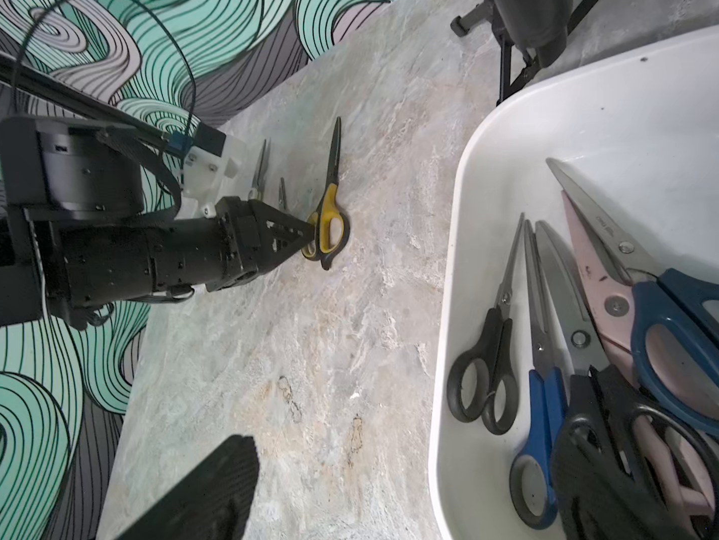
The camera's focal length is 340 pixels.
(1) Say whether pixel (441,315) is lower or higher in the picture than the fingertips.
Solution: higher
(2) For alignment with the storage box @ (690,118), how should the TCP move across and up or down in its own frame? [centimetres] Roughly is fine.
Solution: right: 15 centimetres, then up: 7 centimetres
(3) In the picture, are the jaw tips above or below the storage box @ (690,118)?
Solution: below
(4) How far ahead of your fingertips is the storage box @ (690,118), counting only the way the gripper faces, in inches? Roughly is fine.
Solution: 5 inches
